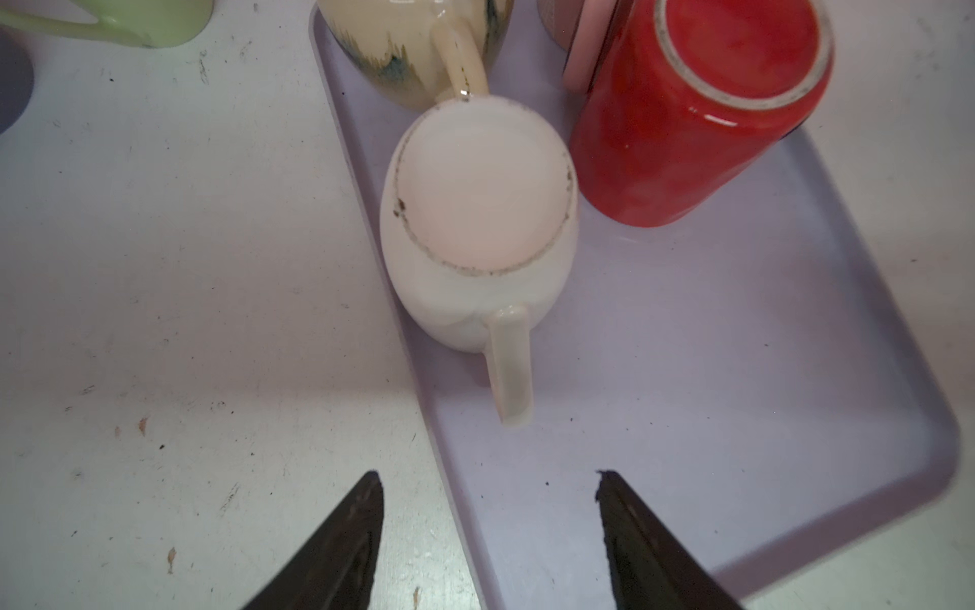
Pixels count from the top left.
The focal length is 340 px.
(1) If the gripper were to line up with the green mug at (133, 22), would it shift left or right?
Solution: Pretty sure it's left.
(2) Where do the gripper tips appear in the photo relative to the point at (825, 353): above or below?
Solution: The gripper tips appear below the point at (825, 353) in the photo.
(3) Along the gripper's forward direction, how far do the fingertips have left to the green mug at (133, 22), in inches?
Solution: I'd say 7.0 in.
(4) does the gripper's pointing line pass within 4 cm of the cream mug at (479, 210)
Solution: No
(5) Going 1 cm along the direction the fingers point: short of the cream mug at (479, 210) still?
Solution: Yes
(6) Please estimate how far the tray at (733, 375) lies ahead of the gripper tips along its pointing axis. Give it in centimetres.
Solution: 9.2 cm from the fingertips.
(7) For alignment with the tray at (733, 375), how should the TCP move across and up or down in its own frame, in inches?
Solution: In the gripper's own frame, pointing the fingers straight at the tray at (733, 375) calls for a shift of 5.5 in right and 1.4 in down.
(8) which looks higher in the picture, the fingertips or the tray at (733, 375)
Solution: In the picture, the tray at (733, 375) appears higher than the fingertips.
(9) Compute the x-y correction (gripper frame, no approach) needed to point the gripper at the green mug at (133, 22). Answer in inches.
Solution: It's 7.8 in left and 5.2 in up in the gripper's frame.
